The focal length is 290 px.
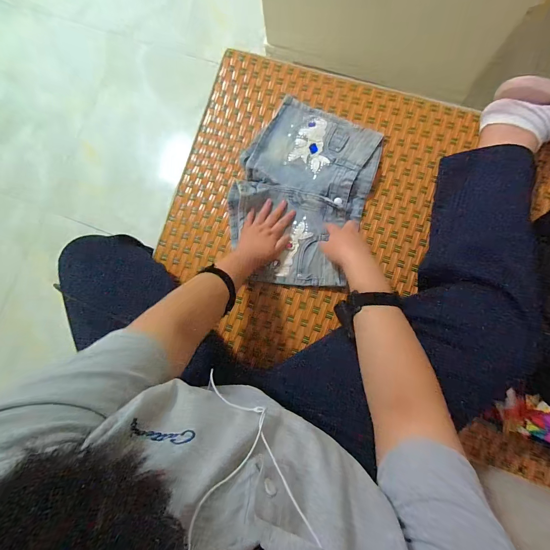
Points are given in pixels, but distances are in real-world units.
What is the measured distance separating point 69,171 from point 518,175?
1.584 m

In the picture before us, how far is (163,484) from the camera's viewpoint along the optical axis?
0.192m

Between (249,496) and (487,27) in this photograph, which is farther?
(487,27)

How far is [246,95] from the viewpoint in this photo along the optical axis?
0.688m

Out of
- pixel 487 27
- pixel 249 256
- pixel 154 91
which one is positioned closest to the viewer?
pixel 249 256

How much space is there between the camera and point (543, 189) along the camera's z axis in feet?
2.005

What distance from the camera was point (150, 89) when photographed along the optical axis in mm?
1599

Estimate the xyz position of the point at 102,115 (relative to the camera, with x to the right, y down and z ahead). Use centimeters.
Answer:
(-85.0, -78.5, 143.6)

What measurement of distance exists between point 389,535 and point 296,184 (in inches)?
22.65

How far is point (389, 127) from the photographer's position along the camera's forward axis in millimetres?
647

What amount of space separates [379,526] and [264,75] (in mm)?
817

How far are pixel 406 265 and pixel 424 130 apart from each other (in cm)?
30.1

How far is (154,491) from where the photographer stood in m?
0.184

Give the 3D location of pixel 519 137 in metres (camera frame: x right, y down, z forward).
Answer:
(0.481, -0.270, 0.571)

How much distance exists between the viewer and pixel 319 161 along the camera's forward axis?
638 mm

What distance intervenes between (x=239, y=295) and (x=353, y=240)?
280 millimetres

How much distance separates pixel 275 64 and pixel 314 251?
0.457 metres

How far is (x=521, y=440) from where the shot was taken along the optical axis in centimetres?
55.7

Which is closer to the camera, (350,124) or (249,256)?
(249,256)

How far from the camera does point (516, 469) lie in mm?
558

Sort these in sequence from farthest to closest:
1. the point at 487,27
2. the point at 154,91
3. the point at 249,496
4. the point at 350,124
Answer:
the point at 154,91
the point at 487,27
the point at 350,124
the point at 249,496

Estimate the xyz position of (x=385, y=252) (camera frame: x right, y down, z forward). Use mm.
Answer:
(235, -49, 617)

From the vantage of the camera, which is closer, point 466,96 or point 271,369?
point 271,369
